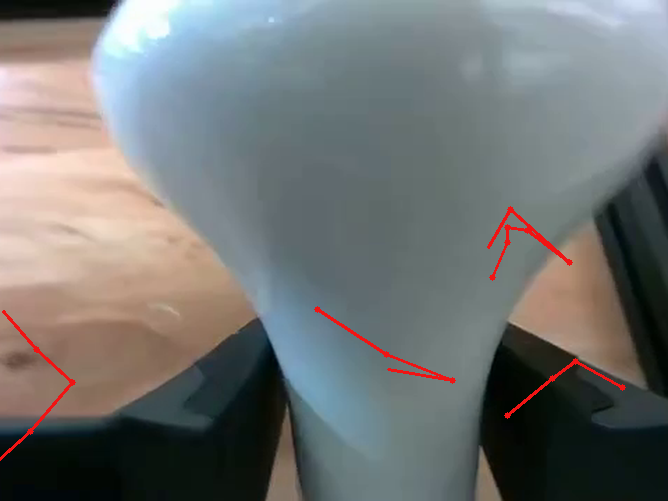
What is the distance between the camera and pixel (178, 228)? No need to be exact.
It's 0.14 metres away.

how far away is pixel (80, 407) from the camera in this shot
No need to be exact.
0.13 metres.

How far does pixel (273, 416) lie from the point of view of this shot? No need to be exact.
Maybe 0.08 metres.

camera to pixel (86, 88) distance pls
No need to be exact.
It's 0.16 metres away.

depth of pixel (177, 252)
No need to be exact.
I'd estimate 0.14 metres.

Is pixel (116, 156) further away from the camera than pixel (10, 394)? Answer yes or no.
yes

